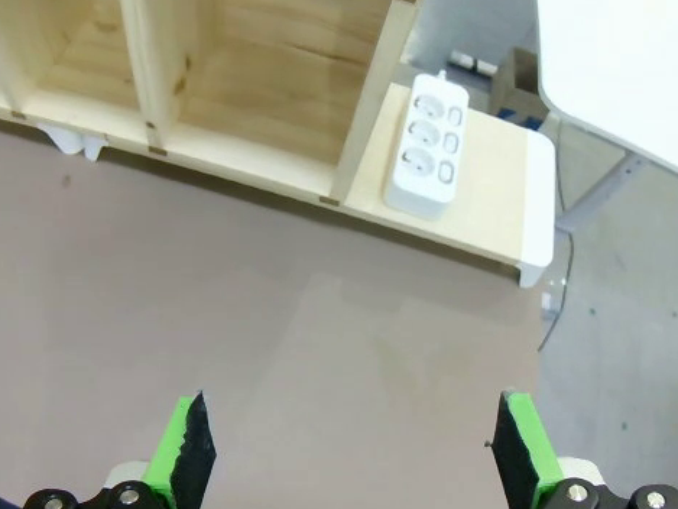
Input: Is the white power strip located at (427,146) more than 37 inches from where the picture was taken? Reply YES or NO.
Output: NO
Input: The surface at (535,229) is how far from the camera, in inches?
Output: Looks like 23.1 inches.
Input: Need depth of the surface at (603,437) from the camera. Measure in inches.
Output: Roughly 58.1 inches.
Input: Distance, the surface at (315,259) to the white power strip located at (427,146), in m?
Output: Looks like 0.174 meters.
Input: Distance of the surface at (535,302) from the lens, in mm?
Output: Somewhere near 603 millimeters.
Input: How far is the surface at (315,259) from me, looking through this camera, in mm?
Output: It's about 575 millimeters away.
